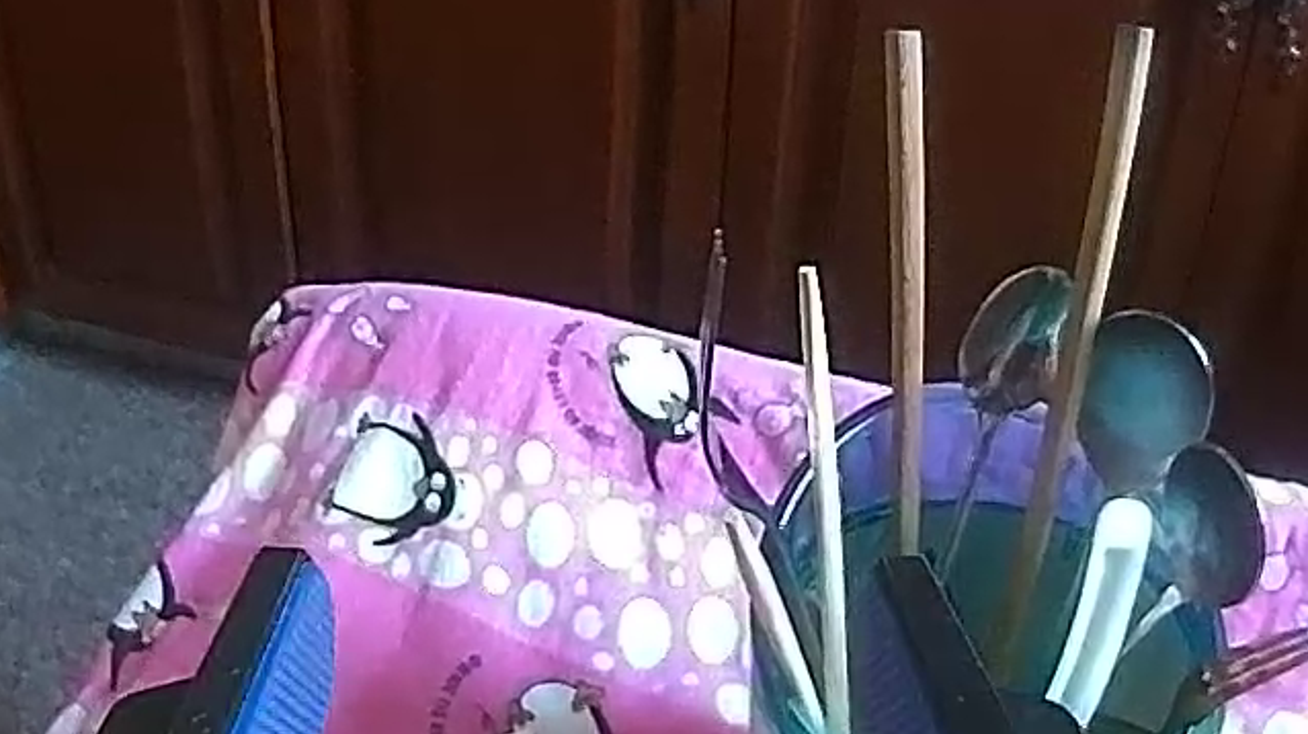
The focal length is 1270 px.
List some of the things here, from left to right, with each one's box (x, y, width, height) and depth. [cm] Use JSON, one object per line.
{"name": "metal spoon", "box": [935, 264, 139, 316], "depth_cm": 29.8}
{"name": "wooden chopstick", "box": [988, 25, 168, 647], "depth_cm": 27.8}
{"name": "metal spoon", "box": [1080, 310, 134, 188], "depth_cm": 28.6}
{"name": "metal spoon", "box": [1128, 443, 141, 207], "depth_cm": 27.1}

